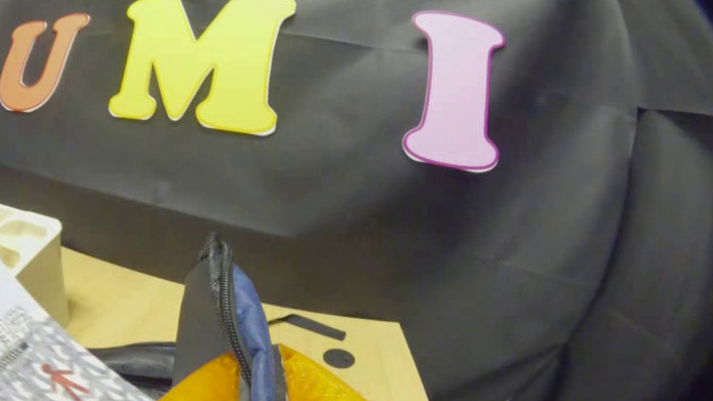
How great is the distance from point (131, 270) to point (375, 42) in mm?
687

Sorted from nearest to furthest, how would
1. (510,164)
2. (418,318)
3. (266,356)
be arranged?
(266,356)
(510,164)
(418,318)

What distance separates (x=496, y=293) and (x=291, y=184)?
0.44 metres

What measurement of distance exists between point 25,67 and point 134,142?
0.46m

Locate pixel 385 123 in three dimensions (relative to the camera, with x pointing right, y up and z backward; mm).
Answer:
(51, 137, -523)

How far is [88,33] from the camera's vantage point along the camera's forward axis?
0.47 metres

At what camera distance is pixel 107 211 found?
0.53 meters

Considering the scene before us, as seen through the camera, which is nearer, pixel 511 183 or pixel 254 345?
pixel 254 345

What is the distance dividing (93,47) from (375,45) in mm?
573

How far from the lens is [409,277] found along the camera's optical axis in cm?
59.3

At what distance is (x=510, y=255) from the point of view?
1.861 ft

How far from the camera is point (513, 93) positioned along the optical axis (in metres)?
0.51

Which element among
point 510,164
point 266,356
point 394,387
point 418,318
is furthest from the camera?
point 418,318

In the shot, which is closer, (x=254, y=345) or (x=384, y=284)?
(x=254, y=345)

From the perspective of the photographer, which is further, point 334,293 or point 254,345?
point 334,293

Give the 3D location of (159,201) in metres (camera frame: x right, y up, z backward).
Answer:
(-0.350, 0.003, -0.533)

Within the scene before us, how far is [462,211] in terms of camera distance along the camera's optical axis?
0.56m

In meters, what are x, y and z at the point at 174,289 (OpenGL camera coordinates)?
(-0.343, -0.196, -0.560)

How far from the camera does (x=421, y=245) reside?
574 mm

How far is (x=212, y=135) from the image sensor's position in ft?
1.73

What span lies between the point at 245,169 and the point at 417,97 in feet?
1.02

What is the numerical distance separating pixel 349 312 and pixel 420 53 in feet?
1.77

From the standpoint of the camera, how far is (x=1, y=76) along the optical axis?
0.44m
